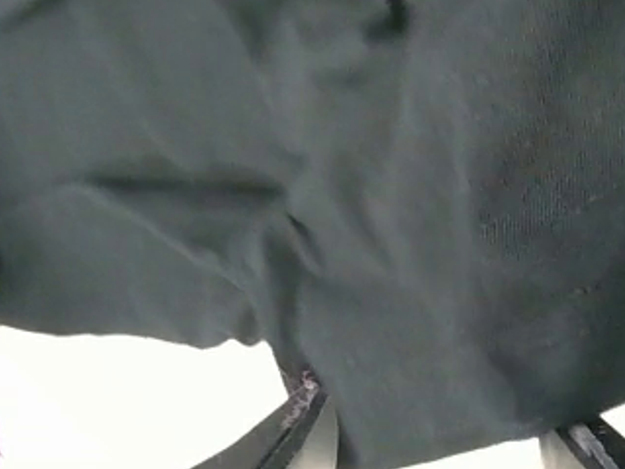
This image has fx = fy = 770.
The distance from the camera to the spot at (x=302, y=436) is 11.2 cm.
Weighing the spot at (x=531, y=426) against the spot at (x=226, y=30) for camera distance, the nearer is the spot at (x=531, y=426).
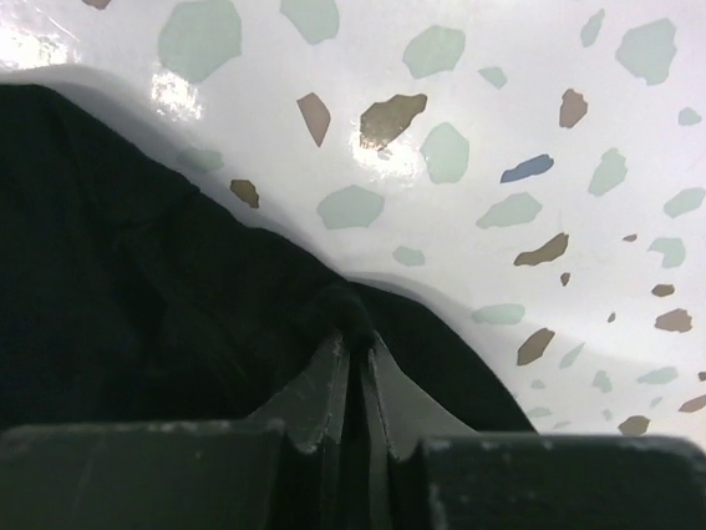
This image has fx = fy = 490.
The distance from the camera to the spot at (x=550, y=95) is 13.4 cm.
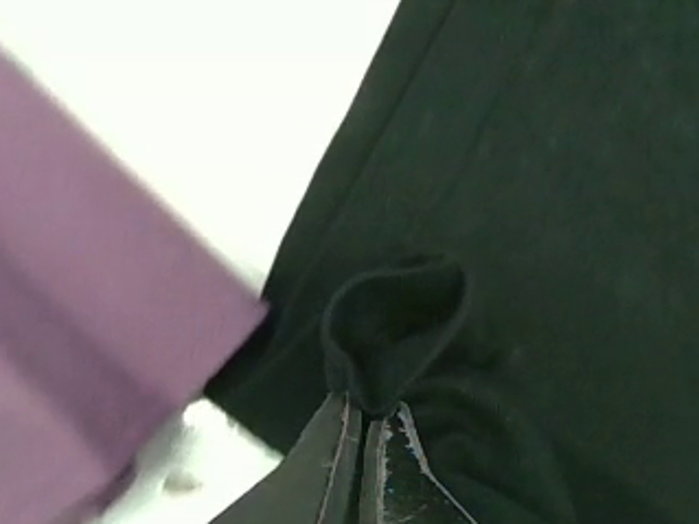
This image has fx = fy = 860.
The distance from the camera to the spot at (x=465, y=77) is 18.9 cm.
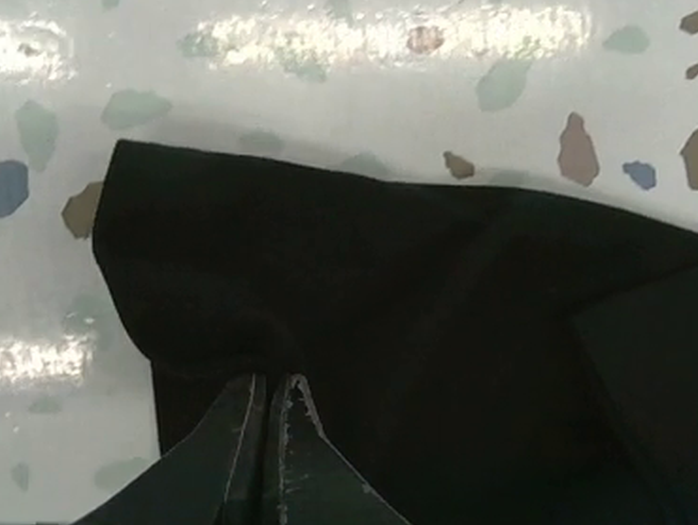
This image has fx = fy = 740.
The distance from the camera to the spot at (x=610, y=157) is 21.5 cm.
